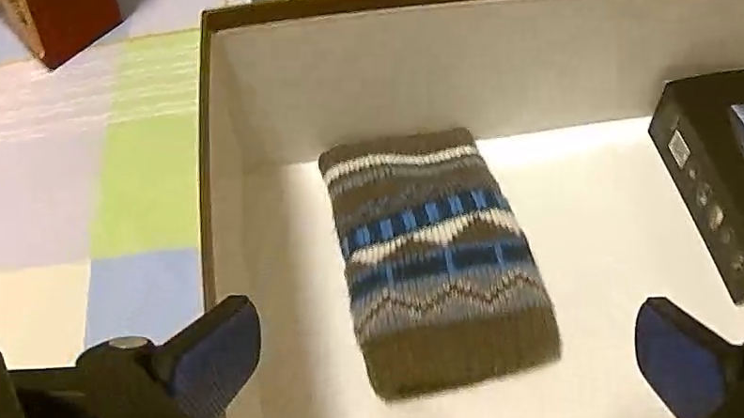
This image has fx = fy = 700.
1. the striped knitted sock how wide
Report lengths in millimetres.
87
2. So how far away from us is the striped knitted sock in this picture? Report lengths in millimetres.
317
